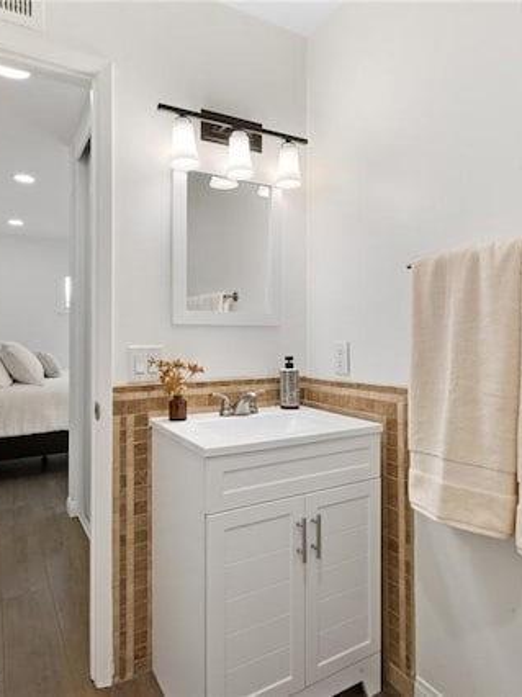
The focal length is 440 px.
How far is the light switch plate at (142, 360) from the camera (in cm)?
161.9
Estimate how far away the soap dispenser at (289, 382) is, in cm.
186.6
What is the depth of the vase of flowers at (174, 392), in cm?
162.7
